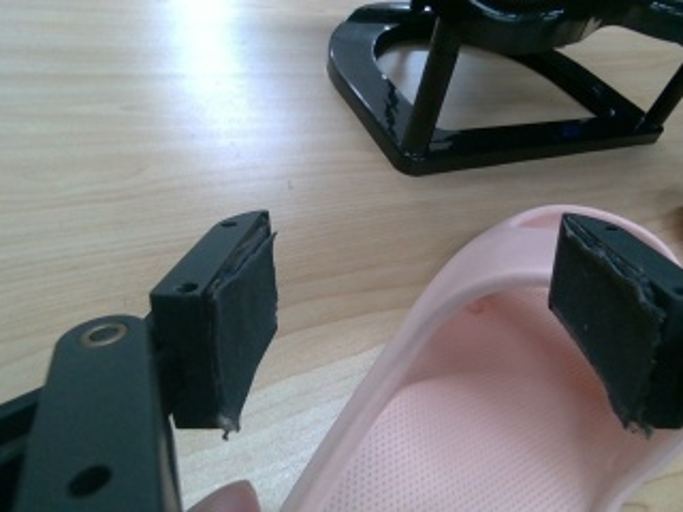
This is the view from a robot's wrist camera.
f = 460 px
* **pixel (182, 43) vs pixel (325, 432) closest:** pixel (325, 432)
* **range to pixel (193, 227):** 23.4 cm
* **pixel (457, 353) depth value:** 19.4 cm
